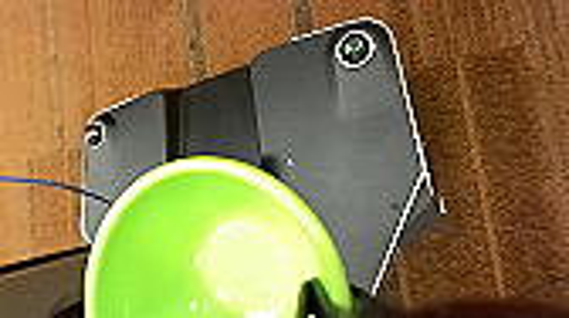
Compute the depth of the green bowl at column 211, row 245 in camera coordinates.

Around 17 centimeters

Which one is more in the foreground, pixel column 320, row 191 or pixel column 458, row 96?

Pixel column 320, row 191

Quick one: depth of pixel column 127, row 194?

Around 15 centimeters

What's the camera's distance to pixel column 557, row 99?

Around 58 centimeters

How far off is pixel column 211, row 285 from the green bowl at column 211, row 245?

Around 2 centimeters

I'm trying to figure out if pixel column 360, row 42 or pixel column 211, row 285 is closer to the camera. Which?

Pixel column 211, row 285

